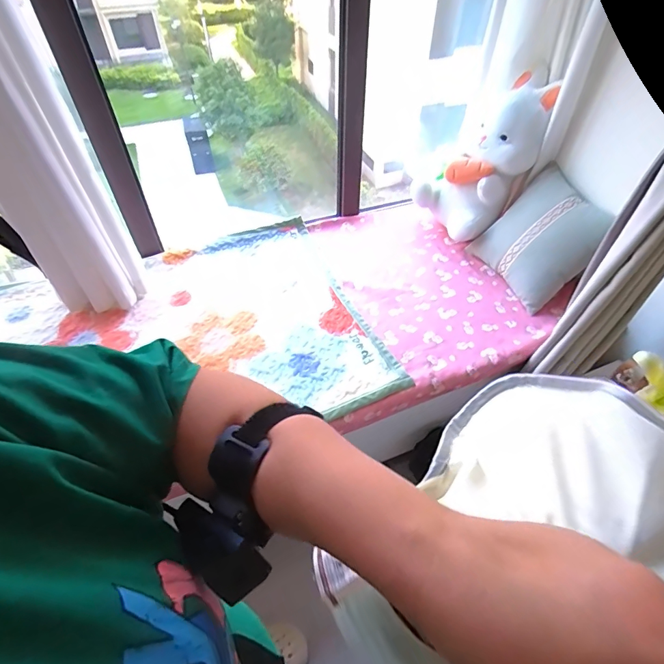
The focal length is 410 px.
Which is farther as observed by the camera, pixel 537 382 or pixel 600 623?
pixel 537 382

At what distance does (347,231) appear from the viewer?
1.53 metres

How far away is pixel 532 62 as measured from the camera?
1.30 m

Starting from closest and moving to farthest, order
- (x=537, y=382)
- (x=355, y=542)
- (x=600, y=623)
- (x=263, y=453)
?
(x=600, y=623)
(x=355, y=542)
(x=263, y=453)
(x=537, y=382)

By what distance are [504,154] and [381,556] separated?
1367mm

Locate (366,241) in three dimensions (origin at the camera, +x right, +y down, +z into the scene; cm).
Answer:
(12.5, -32.8, 148.8)

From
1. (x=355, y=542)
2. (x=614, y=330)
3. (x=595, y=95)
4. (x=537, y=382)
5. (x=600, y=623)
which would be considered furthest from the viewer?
(x=595, y=95)

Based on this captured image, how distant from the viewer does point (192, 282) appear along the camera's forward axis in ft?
4.38

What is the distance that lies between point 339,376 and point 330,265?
0.45 meters

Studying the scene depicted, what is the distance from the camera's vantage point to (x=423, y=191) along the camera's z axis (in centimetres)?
144.5

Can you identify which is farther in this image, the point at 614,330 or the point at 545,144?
the point at 545,144

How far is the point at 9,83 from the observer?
102.6 centimetres

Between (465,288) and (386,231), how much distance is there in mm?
369

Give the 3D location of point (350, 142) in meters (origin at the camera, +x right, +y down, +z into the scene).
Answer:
(0.063, -0.656, 1.423)

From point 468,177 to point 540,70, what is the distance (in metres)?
0.35

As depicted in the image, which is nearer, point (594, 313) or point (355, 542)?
point (355, 542)

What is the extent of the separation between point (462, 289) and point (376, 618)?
1.03 m

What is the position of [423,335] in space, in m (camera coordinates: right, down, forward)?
(0.272, 0.011, 1.215)

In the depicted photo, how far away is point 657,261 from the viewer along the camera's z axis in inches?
33.89

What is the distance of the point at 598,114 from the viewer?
1199mm

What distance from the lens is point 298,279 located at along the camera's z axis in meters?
1.37

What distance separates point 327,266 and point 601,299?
0.79 meters

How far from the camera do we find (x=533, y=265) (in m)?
1.28
